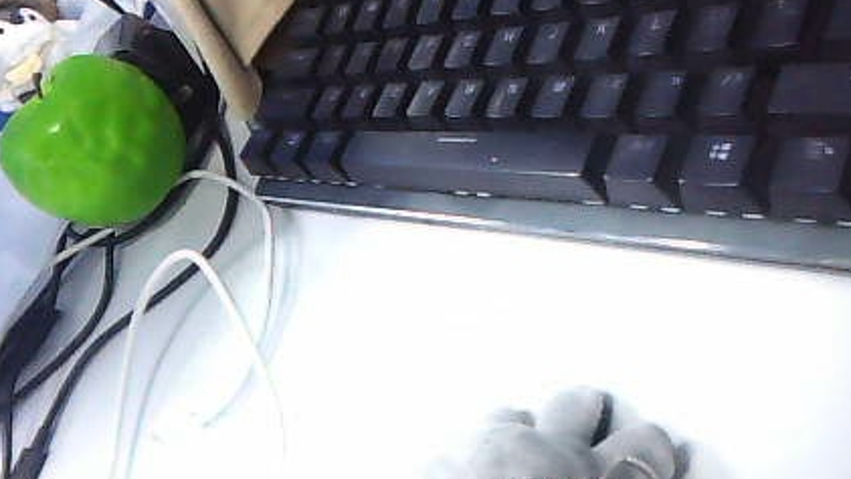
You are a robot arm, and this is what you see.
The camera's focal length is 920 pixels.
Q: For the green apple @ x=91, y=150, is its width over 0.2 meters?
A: No
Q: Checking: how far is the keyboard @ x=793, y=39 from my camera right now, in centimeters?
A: 22.4
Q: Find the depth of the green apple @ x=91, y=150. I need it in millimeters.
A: 412
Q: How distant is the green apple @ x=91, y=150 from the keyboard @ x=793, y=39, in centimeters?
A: 31.0
